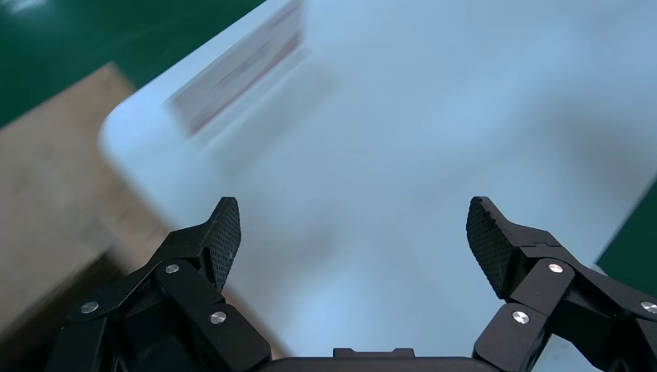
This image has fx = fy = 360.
the point at x=414, y=83 vs the point at x=282, y=308 depth delta:
8.0 cm
the point at x=531, y=168 vs the point at x=283, y=332 depth delta:
10.6 cm
the point at x=577, y=135 vs the point at x=158, y=108 depth delta:
12.4 cm
